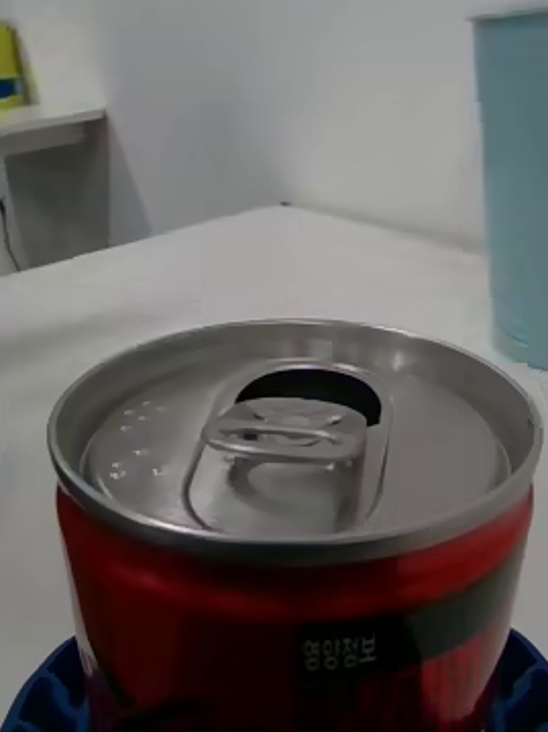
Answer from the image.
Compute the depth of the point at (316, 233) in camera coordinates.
932 mm.

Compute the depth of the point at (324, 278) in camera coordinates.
769 mm.

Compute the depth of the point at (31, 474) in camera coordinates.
491 mm.

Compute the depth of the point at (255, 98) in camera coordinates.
1099 mm.

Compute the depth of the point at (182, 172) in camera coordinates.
1413 mm.

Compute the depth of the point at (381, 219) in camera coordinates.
925 mm.

